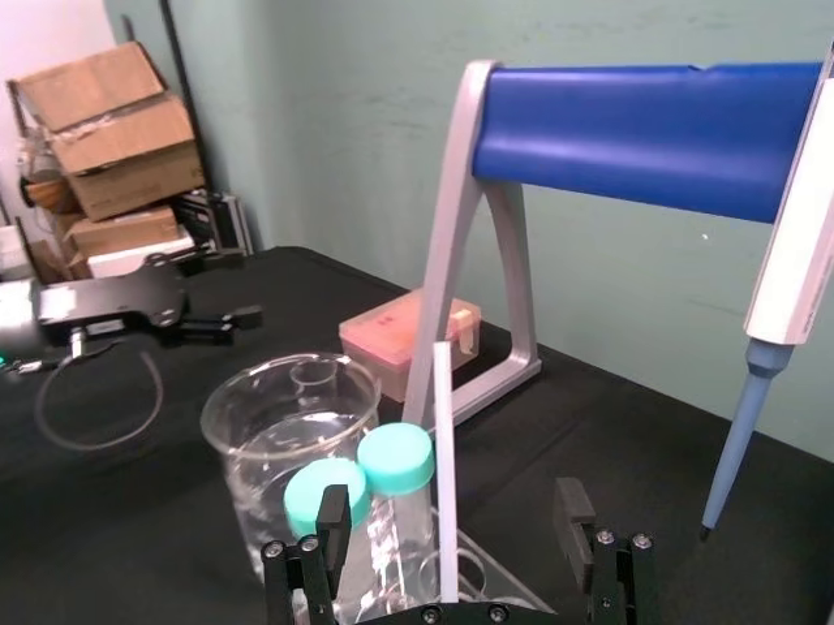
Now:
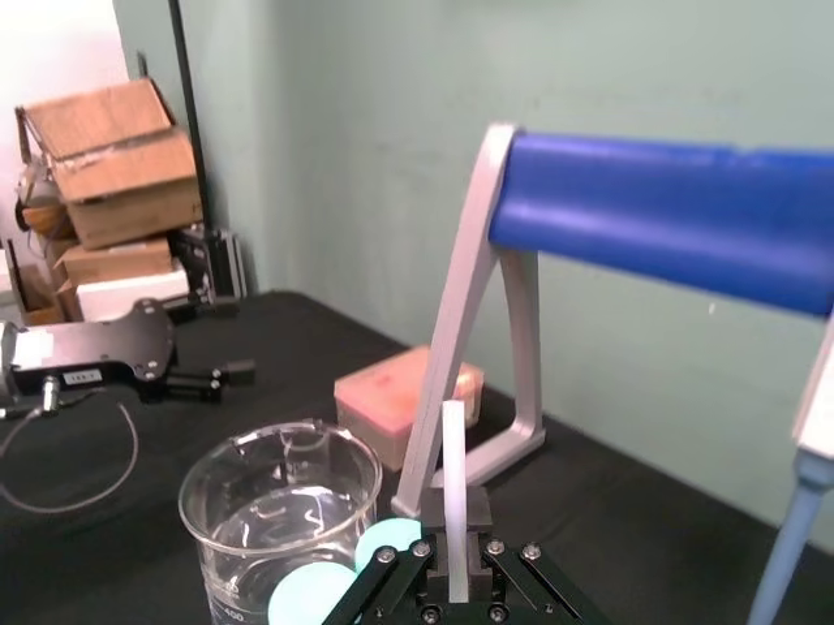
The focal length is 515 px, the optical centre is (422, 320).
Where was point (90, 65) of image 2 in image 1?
[75, 32]
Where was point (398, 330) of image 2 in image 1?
[400, 279]
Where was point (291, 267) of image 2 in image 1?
[294, 226]
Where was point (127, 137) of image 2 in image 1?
[120, 104]
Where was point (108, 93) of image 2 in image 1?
[97, 60]
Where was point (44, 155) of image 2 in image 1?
[41, 128]
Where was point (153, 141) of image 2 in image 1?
[146, 107]
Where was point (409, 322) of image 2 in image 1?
[410, 271]
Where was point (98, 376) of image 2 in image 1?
[118, 326]
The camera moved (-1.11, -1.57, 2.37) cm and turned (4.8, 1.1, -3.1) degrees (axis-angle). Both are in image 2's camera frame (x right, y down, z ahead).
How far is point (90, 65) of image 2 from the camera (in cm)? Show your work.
Same point in image 1: (75, 32)
Lens distortion: small
With the camera's turn undone = (75, 32) rotated by (-4.8, -1.1, 3.1) degrees = (90, 65)
Parallax in x = 90 − 90 = 0 px, too small to triangulate
Estimated depth ≈ 204.1 cm
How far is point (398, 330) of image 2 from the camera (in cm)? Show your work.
Same point in image 1: (400, 279)
Lens distortion: small
With the camera's turn undone = (400, 279) rotated by (-4.8, -1.1, 3.1) degrees = (391, 321)
Parallax in y = 321 − 330 = -9 px, too small to triangulate
Estimated depth ≈ 114.9 cm
